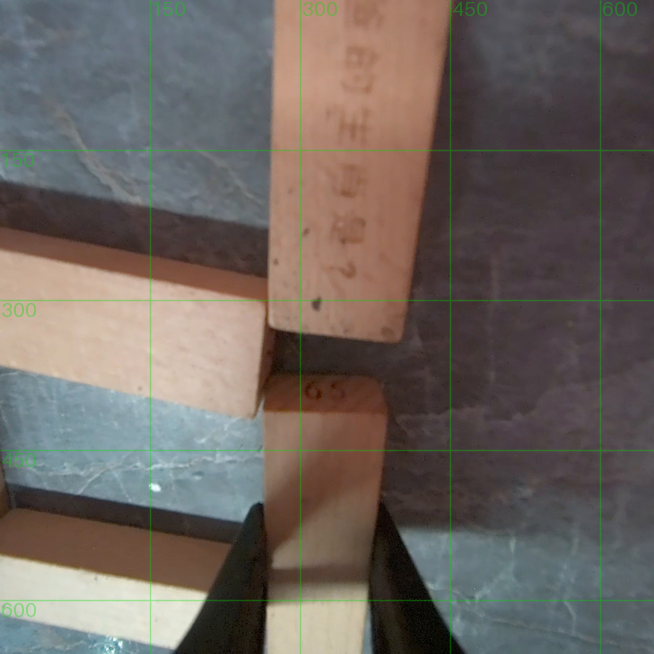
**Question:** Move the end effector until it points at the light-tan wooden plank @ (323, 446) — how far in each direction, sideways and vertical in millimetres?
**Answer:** right by 2 mm; up by 33 mm

